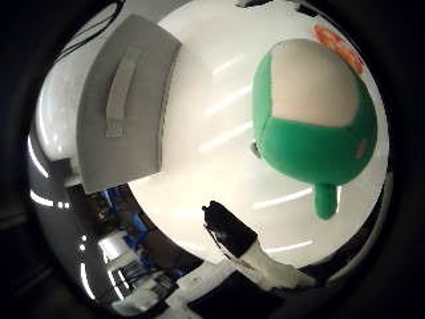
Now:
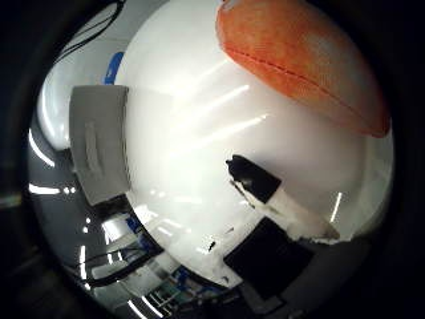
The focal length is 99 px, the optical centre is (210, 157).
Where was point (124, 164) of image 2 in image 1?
[159, 125]
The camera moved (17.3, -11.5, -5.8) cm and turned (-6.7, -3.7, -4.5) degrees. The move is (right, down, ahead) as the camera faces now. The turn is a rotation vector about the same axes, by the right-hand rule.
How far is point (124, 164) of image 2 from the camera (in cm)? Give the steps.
In image 1: (159, 125)
Lens distortion: too large to triangulate
Depth ≈ 23.9 cm
